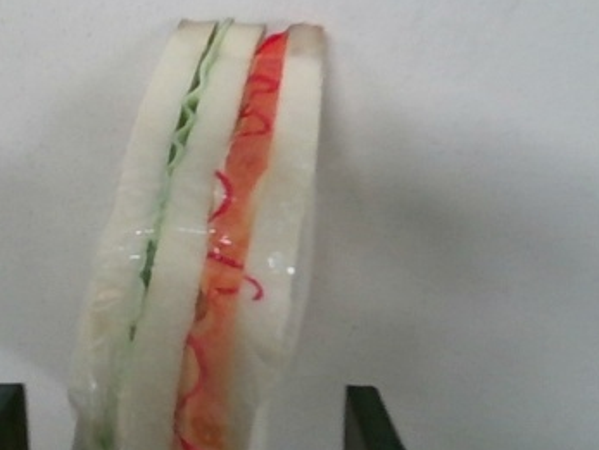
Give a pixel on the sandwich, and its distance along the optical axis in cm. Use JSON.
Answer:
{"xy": [202, 285], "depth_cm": 14.6}

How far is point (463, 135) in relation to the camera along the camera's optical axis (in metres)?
0.21

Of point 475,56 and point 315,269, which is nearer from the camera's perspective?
point 475,56

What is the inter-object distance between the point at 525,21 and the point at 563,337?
106 millimetres

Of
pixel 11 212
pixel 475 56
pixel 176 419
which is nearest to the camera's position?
pixel 176 419

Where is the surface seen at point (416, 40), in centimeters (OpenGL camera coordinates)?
(3.6, 5.7, -20.6)

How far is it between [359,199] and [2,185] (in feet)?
0.40

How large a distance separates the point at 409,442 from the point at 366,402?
11.8cm

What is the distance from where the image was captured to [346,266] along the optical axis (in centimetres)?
23.0

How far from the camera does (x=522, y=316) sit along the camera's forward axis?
0.23m

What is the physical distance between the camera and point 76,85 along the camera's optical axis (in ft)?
0.70

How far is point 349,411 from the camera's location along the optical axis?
0.467ft

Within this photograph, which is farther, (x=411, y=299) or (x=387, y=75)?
(x=411, y=299)

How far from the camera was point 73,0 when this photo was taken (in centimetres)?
20.4

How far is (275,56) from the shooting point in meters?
0.19

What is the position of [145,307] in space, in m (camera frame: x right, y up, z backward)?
(-0.033, -0.018, -0.142)

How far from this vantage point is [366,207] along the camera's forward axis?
0.731 feet

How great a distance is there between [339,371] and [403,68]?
108mm
